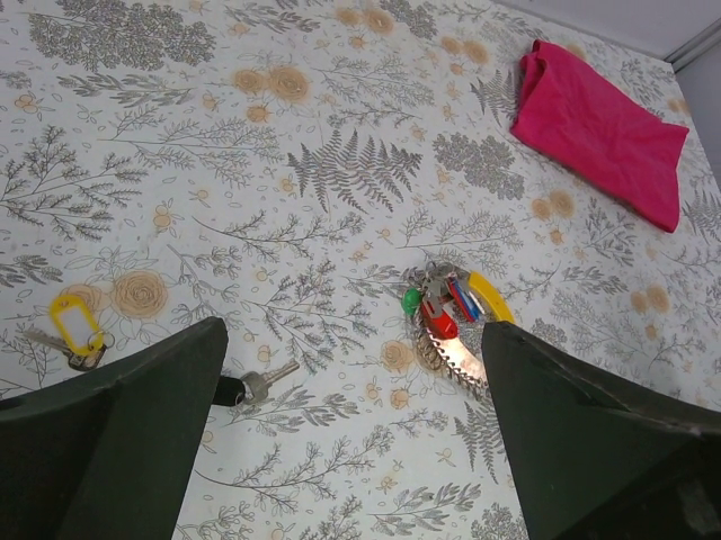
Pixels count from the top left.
Input: From where this photo was taken, how far away is the yellow tag at (71, 315) (millimeters)?
Output: 315 mm.
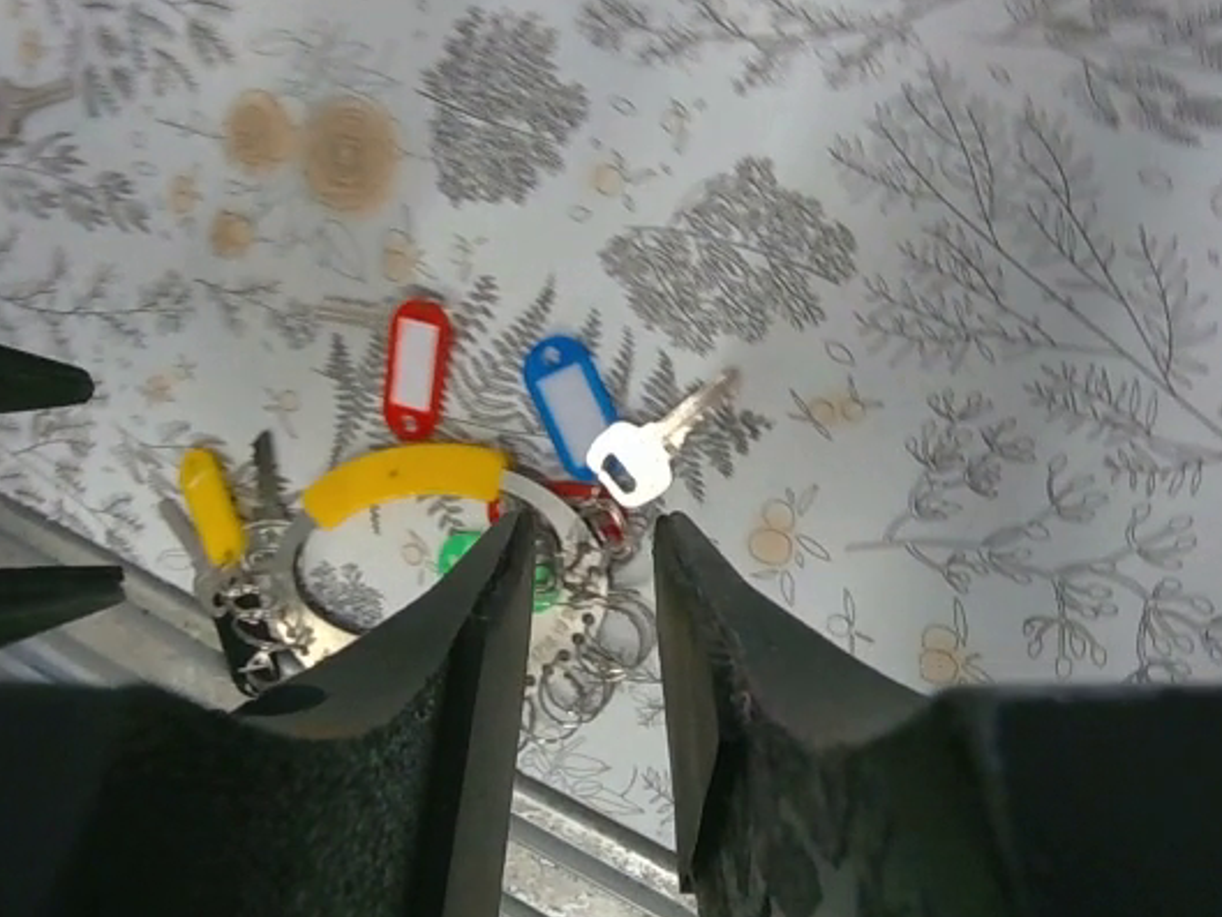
Input: From where this photo was taken, how far away is the yellow tag at (368, 481) (millimeters)?
Output: 311 mm.
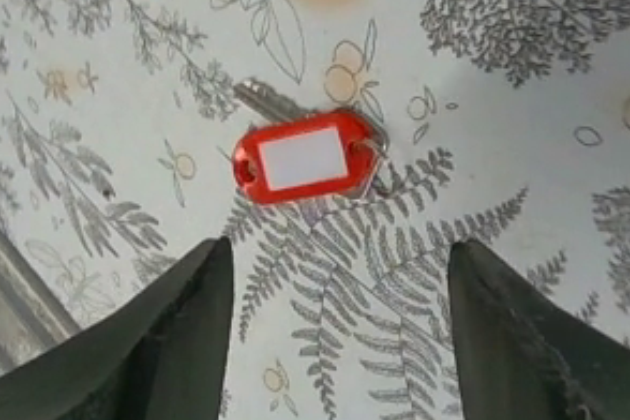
Input: From where this photo was taken, how far away is the red-tagged key (millimeters)?
Output: 236 mm.
